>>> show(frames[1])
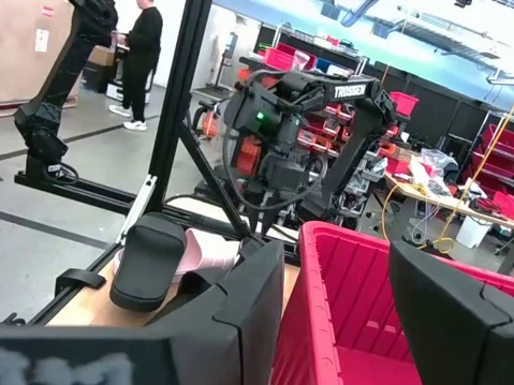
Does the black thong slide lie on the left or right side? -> Left
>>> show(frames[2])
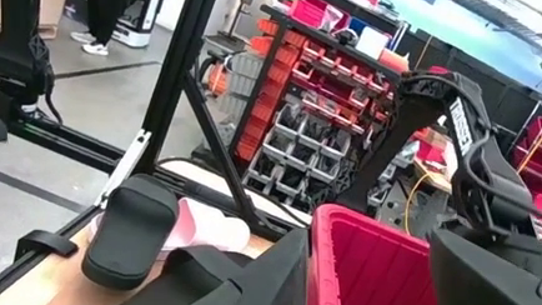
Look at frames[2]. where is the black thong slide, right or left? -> Left
